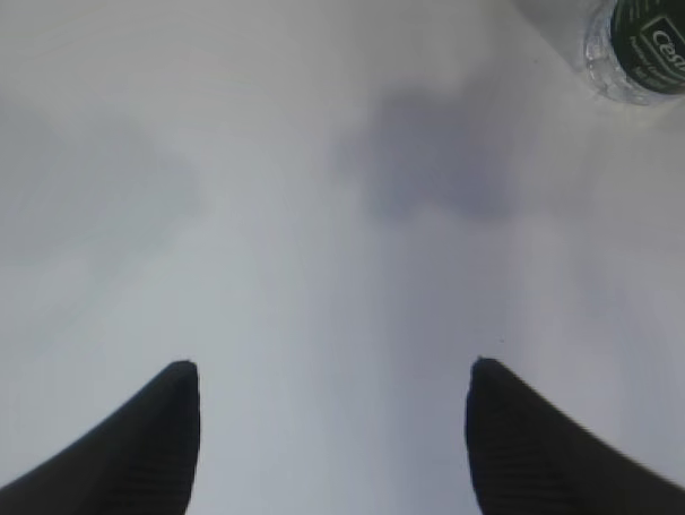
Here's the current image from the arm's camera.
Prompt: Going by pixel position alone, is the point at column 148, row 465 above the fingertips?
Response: no

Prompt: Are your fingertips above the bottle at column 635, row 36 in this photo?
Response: no

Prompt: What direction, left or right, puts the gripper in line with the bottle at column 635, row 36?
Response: right

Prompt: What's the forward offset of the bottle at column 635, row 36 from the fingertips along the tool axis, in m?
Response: 0.166

